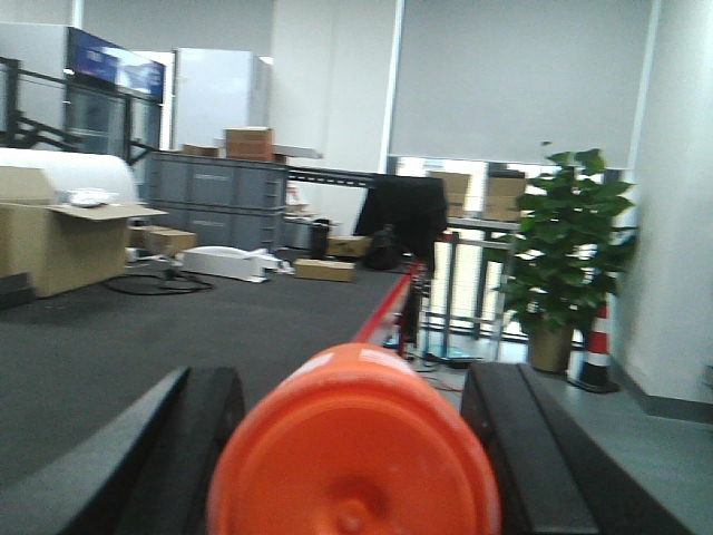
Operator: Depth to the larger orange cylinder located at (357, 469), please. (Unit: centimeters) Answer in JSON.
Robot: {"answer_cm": 8.8}
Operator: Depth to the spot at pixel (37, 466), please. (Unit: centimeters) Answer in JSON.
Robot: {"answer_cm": 63.4}
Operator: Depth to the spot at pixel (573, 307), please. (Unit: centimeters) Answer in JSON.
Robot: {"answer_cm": 324.7}
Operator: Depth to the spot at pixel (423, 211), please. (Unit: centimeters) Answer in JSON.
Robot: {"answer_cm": 263.9}
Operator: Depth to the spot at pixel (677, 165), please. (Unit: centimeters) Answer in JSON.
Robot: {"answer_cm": 286.4}
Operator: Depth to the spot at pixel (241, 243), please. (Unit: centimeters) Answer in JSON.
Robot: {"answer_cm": 252.1}
